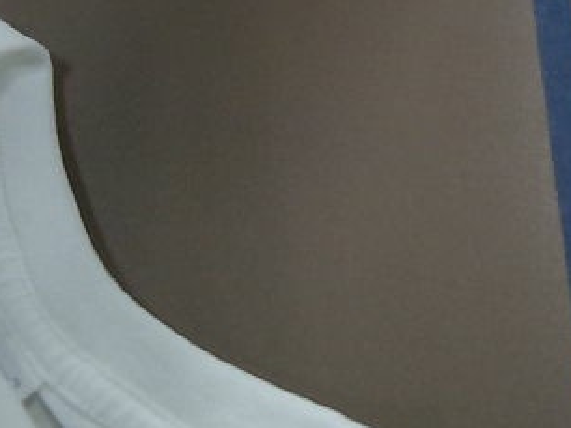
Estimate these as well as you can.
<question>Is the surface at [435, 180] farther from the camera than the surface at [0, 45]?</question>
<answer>no</answer>
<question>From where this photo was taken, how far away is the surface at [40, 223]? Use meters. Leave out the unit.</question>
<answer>0.228</answer>
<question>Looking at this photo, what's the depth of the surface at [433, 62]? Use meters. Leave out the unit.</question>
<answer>0.226</answer>
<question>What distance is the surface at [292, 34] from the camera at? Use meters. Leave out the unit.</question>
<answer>0.238</answer>
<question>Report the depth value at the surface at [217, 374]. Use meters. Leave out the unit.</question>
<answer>0.201</answer>
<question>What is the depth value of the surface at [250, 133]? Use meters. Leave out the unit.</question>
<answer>0.228</answer>
